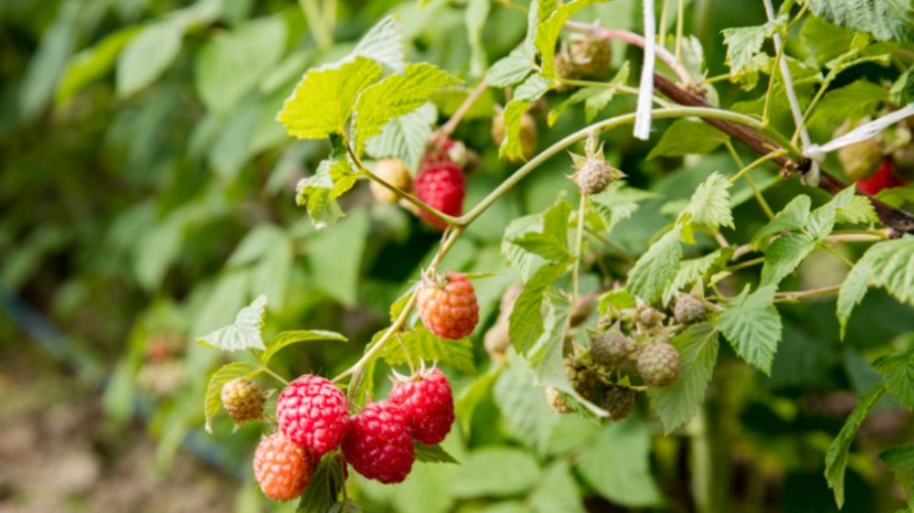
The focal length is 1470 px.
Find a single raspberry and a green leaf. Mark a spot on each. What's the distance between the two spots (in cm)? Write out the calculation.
Single raspberry: at (380, 443), depth ≈ 40.9 cm
Green leaf: at (845, 441), depth ≈ 41.6 cm
Difference in the image plane ≈ 13.1 cm
Depth difference = 41.6 − 40.9 = 0.7 cm
Straight-line distance = √(difference in the image plane² + depth difference²) = √(13.1² + 0.7²) = 13.1 cm
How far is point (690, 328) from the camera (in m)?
0.418
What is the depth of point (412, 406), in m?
0.422
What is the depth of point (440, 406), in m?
0.427
